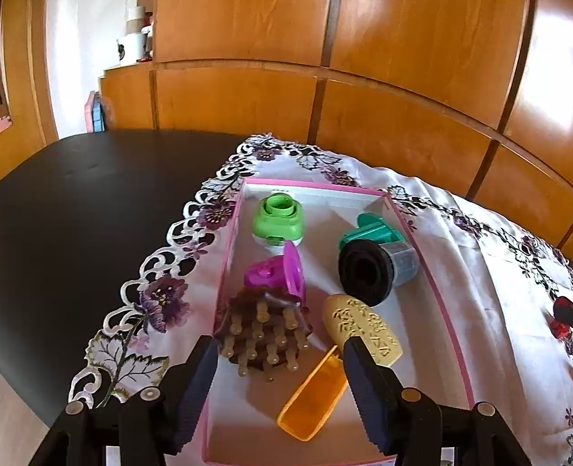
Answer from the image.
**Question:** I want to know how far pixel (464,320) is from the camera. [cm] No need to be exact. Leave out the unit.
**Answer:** 23

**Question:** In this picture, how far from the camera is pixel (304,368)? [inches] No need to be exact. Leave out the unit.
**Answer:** 7

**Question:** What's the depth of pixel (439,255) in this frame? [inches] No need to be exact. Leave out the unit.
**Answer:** 12

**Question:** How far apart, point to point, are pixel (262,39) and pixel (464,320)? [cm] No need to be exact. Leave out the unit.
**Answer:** 56

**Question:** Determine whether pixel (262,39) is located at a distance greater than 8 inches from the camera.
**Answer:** yes

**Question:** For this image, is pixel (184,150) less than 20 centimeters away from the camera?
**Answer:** no

